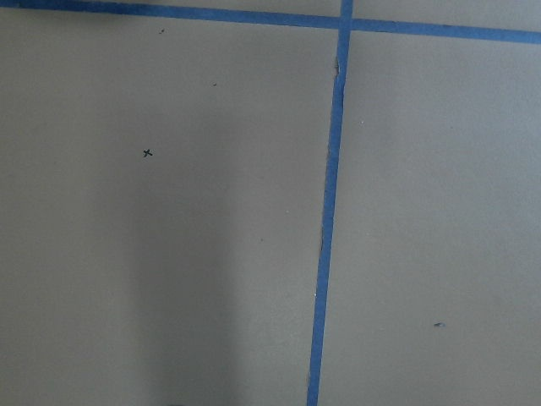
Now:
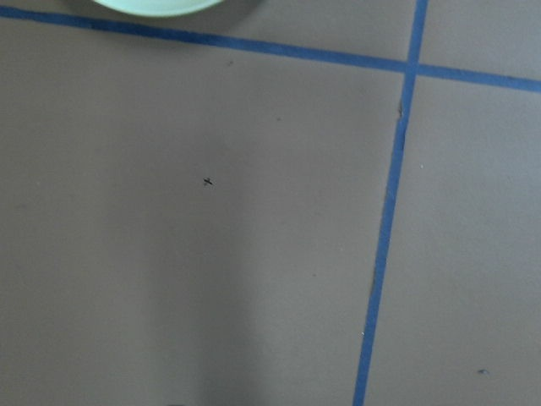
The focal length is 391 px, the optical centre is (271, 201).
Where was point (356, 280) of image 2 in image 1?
[305, 242]
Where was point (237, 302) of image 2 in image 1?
[189, 272]
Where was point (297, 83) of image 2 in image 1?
[231, 46]
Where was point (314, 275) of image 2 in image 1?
[262, 239]
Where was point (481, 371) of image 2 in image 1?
[437, 325]
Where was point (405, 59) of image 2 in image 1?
[338, 15]
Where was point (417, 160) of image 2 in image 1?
[357, 116]
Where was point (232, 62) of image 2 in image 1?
[164, 30]
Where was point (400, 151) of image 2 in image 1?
[339, 109]
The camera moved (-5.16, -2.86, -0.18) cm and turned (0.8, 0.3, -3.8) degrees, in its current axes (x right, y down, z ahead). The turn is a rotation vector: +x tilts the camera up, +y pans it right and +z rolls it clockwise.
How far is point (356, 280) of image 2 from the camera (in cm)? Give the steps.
Match in image 1: (305, 242)
Lens distortion: small
With the camera's turn undone = (305, 242) rotated by (-0.8, -0.3, 3.8) degrees = (300, 250)
Parallax in x = 300 − 356 = -56 px
Pixels from centre = 300 − 271 = 29 px
Depth = (focal length × move right − pixels from centre × move ahead) / parallax = (391 × (-5.16) − 29 × (-0.18)) / (-56) = (-2017.56 − (-5.22)) / (-56) = -2012.34 / (-56) = 35.9 cm
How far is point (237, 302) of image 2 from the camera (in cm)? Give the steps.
Match in image 1: (189, 272)
Lens distortion: small
With the camera's turn undone = (189, 272) rotated by (-0.8, -0.3, 3.8) degrees = (182, 272)
Parallax in x = 182 − 237 = -55 px
Pixels from centre = 182 − 271 = -89 px
Depth = (focal length × move right − pixels from centre × move ahead) / parallax = (391 × (-5.16) − (-89) × (-0.18)) / (-55) = (-2017.56 − 16.02) / (-55) = -2033.58 / (-55) = 37.0 cm
